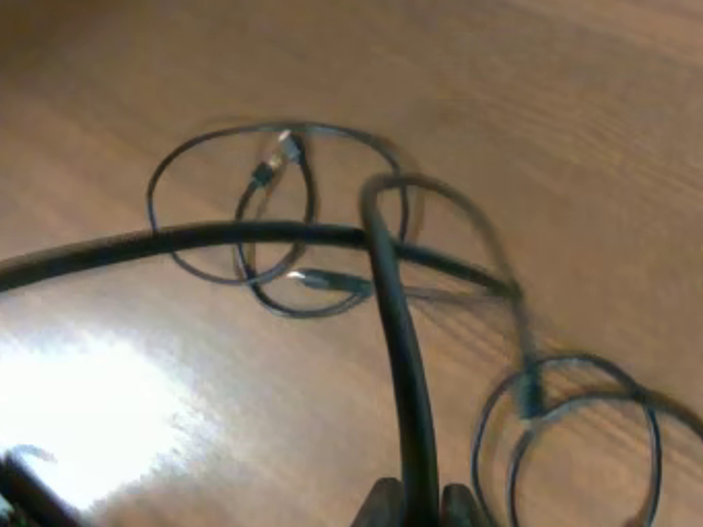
[request] please estimate depth for point (81, 217)
Reply in plain English.
[reply] From the viewpoint of this photo, point (81, 217) is 70.5 cm away.
[request] Determine whether point (99, 408) or point (69, 58) is closer to the camera. Reply in plain English.
[reply] Of point (69, 58) and point (99, 408), the one nearer the lens is point (99, 408).
[request] Does point (380, 206) fall at a range of less than 20 cm from the camera? Write 1 for yes and 0 for no.
[reply] 0
[request] Give me the difference in range between point (330, 192) and point (588, 116), the first being farther. Reply in plain English.
[reply] Along the optical axis, point (330, 192) is offset behind point (588, 116) by 8.2 cm.
[request] Work out how far point (415, 124) is from the camera's viewpoint. Reply in plain English.
[reply] Point (415, 124) has a depth from the camera of 56.8 cm.
